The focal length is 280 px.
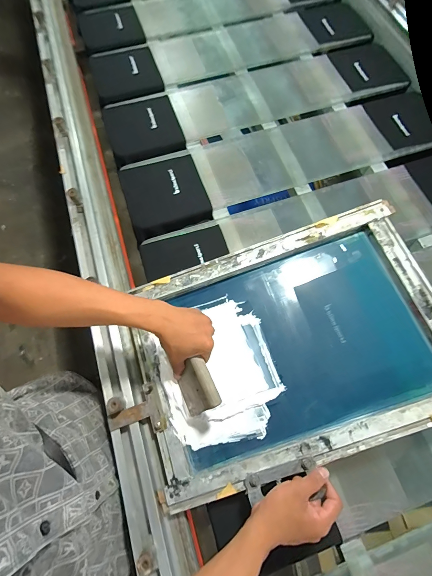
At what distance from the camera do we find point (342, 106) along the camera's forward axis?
2.602ft

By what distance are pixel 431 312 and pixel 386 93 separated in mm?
699

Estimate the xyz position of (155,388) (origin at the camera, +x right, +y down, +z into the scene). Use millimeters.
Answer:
(-110, 184, 504)

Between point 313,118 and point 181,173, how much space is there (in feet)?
1.338

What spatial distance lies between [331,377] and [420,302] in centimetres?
20.5

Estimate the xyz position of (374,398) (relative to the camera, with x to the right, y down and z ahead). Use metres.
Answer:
(0.275, 0.191, 0.478)

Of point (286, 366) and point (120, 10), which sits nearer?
point (286, 366)

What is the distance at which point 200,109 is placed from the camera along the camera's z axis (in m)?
0.774

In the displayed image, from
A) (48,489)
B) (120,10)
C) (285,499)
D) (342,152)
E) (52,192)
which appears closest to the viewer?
(48,489)

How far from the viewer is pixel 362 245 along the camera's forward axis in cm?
55.0

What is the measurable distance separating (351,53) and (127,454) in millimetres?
1244

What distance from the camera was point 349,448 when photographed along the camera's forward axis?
44.5 centimetres

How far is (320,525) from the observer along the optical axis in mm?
370

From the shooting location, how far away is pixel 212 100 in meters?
0.787

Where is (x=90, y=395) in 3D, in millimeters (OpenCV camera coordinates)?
(-254, 217, 558)

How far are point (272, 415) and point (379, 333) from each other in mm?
243

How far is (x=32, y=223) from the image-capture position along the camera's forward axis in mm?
1654

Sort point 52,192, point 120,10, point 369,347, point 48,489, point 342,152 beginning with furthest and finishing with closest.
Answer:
1. point 52,192
2. point 120,10
3. point 342,152
4. point 369,347
5. point 48,489

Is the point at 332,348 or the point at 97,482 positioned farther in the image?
the point at 332,348

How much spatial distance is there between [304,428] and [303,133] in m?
0.726

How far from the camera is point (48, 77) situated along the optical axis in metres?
0.783

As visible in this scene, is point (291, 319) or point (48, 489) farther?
point (291, 319)

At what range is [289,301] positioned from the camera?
21.69 inches
